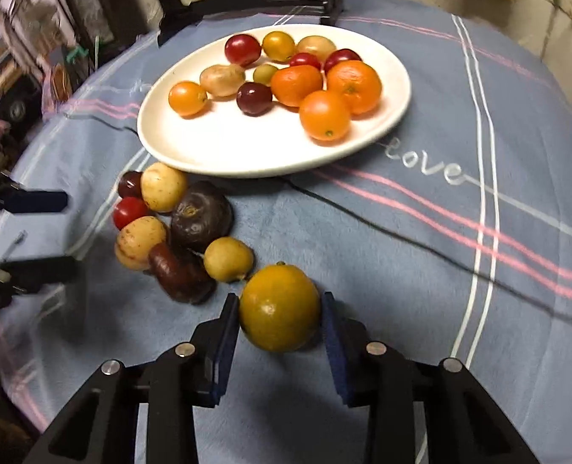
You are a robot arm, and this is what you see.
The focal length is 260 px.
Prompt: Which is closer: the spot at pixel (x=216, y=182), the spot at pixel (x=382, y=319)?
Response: The spot at pixel (x=382, y=319).

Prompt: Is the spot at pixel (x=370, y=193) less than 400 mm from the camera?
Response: Yep.

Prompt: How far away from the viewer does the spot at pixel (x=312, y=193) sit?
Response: 175 mm.

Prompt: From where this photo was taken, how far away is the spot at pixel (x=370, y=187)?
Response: 170 mm.

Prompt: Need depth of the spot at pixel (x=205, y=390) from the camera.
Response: 63 mm.

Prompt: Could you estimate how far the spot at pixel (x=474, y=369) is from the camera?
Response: 108 mm.

